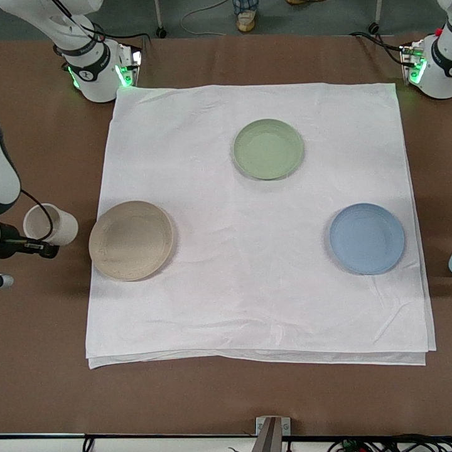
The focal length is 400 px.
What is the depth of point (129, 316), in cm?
104.9
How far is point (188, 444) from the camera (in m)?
0.96
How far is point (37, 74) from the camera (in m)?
1.34
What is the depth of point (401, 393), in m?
0.98
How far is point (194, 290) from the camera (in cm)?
107.2
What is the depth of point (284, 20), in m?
2.46
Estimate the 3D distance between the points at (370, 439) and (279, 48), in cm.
117.5
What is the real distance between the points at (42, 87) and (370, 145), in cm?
107.3
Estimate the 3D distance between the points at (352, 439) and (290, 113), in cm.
90.8
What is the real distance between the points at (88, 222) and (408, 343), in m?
0.93
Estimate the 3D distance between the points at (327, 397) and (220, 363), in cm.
27.6
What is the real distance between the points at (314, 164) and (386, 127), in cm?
25.9
